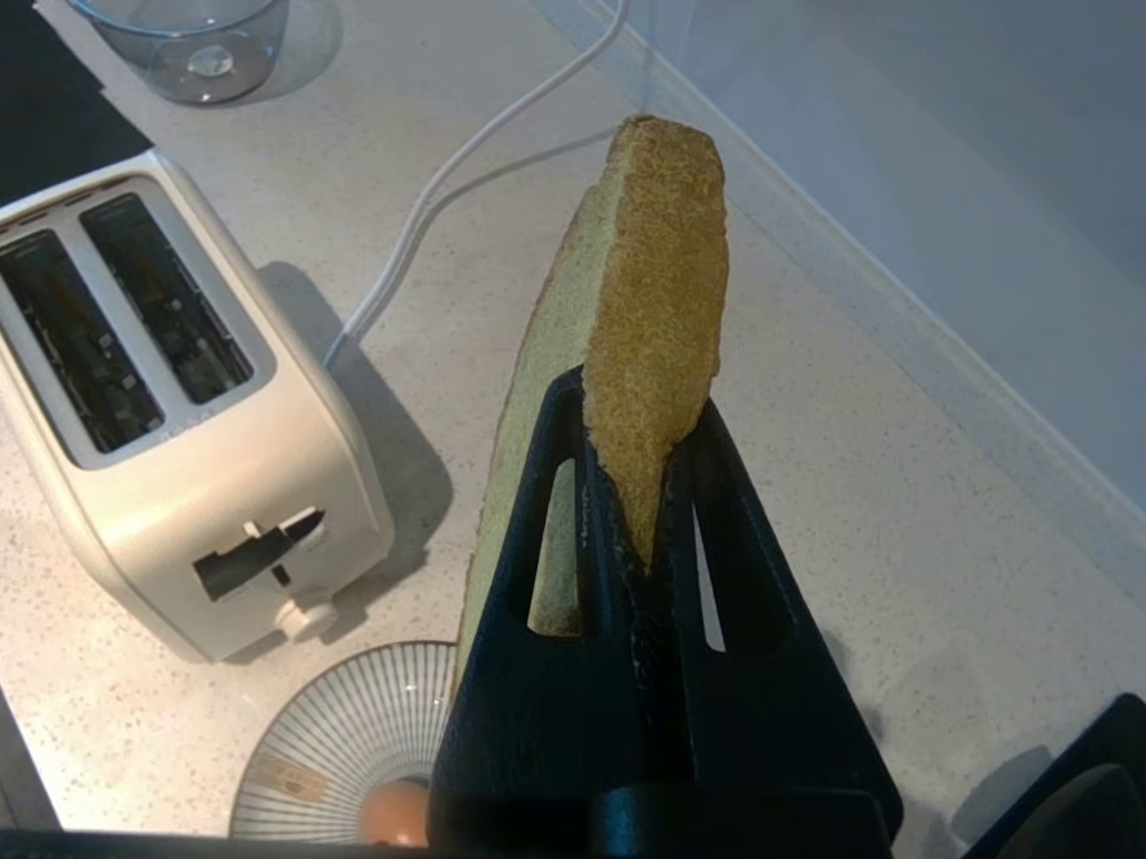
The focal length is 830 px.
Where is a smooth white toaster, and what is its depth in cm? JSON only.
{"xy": [188, 434], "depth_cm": 35.6}
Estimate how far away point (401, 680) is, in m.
0.461
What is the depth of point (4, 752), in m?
0.449
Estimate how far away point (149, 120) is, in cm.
66.1
